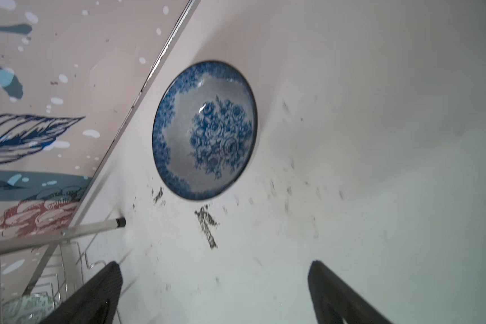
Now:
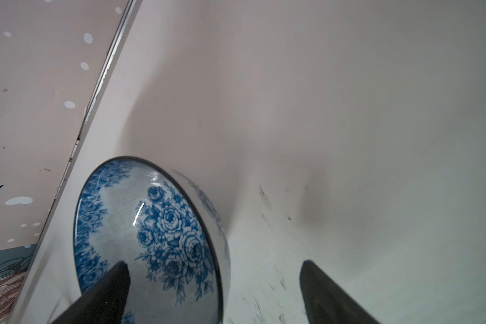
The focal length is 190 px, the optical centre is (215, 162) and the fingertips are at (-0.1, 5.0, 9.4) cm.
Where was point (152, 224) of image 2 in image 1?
[201, 133]
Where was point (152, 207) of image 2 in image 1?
[203, 119]
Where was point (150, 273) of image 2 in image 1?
[196, 164]
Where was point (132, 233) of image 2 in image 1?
[186, 137]
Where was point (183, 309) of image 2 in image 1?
[219, 181]
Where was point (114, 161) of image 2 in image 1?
[194, 66]
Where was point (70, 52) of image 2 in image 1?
[151, 19]
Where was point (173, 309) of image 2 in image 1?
[212, 181]
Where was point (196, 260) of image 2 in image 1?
[231, 153]
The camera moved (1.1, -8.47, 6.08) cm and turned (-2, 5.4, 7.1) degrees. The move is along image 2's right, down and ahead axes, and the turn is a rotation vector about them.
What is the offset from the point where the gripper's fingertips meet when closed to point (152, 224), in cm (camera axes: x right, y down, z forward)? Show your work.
Same point in image 1: (201, 133)
Lens distortion: small
Without the rotation = (201, 133) rotated by (2, -5.4, -7.1) degrees = (179, 129)
Shift in y = 129 - 224 = -95 px
Pixels from centre = 129 - 162 = -33 px
Depth = (focal length * move down - pixels from centre * move ahead) / shift = (190 * (-8.47) - (-33) * 6.08) / (-95) = (-1609.3 - (-200.64)) / (-95) = -1408.66 / (-95) = 14.8 cm
Right of the camera ~ -4.9 cm
Down from the camera ~ 4.6 cm
From the fingertips = (right, down, depth) - fingertips = (-4.9, 4.6, 14.8) - (-0.1, 5.0, 9.4) = (-4.8, -0.4, 5.4) cm
If I closed now, would that point be between the fingertips? no
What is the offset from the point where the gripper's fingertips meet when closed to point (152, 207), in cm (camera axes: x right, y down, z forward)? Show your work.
Same point in image 1: (203, 119)
Lens distortion: small, but non-square pixels can throw off triangulation
Depth ~ 15.5 cm
Right of the camera ~ -5.2 cm
Down from the camera ~ 3.4 cm
From the fingertips = (right, down, depth) - fingertips = (-5.2, 3.4, 15.5) - (-0.1, 5.0, 9.4) = (-5.1, -1.6, 6.1) cm
If I closed now, would that point be between the fingertips? no
